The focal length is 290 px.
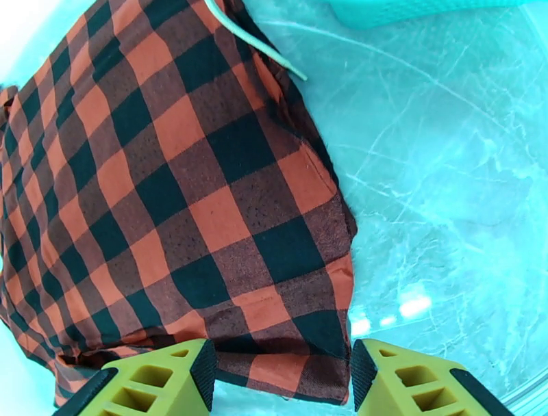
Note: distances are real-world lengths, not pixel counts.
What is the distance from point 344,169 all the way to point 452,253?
10.3 cm

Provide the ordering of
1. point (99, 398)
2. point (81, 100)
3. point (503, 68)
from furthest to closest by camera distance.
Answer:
point (81, 100) → point (503, 68) → point (99, 398)

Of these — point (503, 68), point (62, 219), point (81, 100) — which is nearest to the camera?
point (503, 68)

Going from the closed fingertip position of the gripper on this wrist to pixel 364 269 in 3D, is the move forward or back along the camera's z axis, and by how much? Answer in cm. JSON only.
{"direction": "forward", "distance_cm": 10.8}

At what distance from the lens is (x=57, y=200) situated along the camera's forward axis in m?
0.254

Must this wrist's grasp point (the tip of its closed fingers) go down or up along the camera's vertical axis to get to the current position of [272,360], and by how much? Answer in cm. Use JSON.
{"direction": "down", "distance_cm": 6.6}

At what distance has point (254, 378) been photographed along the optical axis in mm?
193

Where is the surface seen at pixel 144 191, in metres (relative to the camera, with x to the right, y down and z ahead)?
(-0.115, -0.015, 0.222)

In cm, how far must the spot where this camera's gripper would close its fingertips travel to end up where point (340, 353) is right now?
13.1

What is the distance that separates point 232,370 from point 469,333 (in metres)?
0.199

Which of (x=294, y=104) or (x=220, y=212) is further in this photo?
(x=220, y=212)

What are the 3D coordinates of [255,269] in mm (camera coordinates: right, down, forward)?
(-19, 43, 206)

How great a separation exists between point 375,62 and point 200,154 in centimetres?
14.4

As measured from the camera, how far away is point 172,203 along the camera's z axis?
218mm

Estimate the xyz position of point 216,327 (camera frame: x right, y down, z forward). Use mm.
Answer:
(-54, 98, 222)

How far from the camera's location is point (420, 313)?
7.58 inches

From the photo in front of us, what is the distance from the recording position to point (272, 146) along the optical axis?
0.196 metres

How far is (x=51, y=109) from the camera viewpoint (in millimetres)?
243

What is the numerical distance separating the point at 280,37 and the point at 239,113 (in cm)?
6.7

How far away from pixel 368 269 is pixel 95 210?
25.2cm

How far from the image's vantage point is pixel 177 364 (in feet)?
0.227

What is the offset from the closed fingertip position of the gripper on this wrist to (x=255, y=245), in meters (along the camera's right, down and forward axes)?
(-0.021, -0.023, 0.114)

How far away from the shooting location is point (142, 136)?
0.715 feet

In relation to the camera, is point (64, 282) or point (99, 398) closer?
point (99, 398)

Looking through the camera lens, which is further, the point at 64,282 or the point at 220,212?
the point at 64,282

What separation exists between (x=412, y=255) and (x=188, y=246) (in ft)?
0.557

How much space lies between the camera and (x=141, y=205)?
22.5 cm
